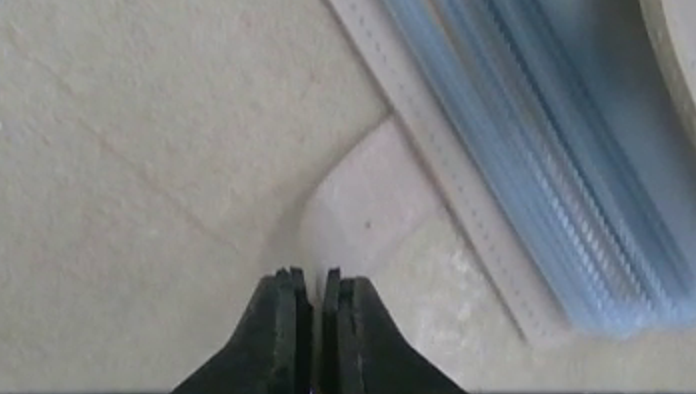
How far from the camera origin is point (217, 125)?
0.566 ft

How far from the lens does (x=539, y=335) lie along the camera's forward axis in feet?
0.63

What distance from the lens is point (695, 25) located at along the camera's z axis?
12.1 centimetres

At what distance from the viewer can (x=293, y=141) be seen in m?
0.17

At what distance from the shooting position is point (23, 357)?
18.0 cm

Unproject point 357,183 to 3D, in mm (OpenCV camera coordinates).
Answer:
(2, -3, 177)

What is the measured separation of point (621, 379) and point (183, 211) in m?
0.10

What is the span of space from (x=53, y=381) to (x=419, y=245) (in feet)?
0.26

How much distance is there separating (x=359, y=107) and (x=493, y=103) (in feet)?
0.09

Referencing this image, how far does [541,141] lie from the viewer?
0.17 meters

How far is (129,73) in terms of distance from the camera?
0.552 ft

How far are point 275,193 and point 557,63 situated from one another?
0.201ft

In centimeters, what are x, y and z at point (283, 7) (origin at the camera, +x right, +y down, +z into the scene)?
(-1.3, -3.8, 16.8)

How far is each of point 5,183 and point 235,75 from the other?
5.0 cm

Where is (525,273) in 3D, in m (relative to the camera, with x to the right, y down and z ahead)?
(0.037, 0.015, 0.185)

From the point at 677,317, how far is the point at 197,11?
0.12m

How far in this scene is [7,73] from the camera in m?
0.17

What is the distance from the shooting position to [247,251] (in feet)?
0.59
